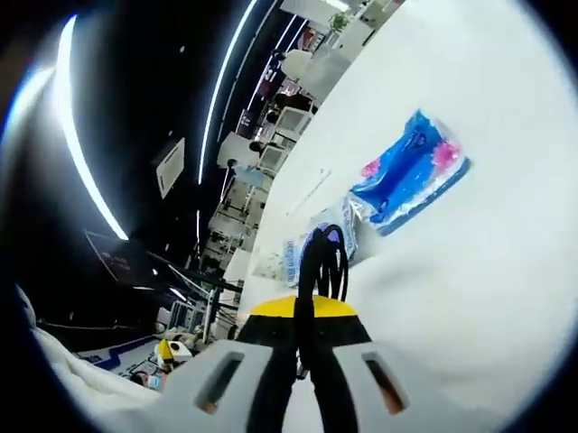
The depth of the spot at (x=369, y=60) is 0.44 m.
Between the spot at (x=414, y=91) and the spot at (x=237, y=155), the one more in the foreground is the spot at (x=414, y=91).
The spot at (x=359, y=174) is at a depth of 0.29 m.
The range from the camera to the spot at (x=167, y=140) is 2.79 m.
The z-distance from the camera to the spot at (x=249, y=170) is 3.81 m.
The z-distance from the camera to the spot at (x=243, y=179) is 3.86 m.
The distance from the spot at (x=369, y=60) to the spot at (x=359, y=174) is 0.46 m.
